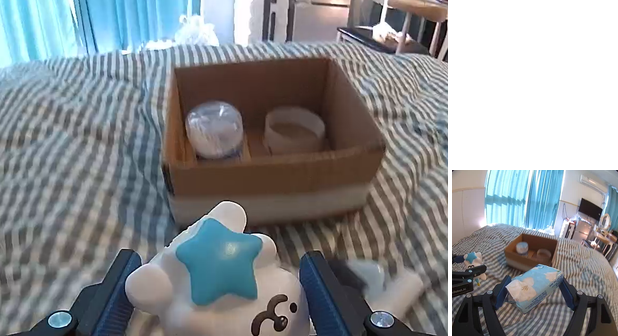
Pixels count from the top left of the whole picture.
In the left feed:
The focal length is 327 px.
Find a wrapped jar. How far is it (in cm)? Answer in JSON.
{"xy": [215, 129], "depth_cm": 34.8}
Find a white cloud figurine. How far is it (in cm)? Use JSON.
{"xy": [232, 309], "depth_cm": 9.1}
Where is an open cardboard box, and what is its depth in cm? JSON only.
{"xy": [275, 177], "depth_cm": 29.3}
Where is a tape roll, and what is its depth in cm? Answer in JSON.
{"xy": [294, 129], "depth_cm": 46.4}
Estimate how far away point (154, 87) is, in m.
0.536
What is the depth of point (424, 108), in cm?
53.8
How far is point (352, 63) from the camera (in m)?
0.620
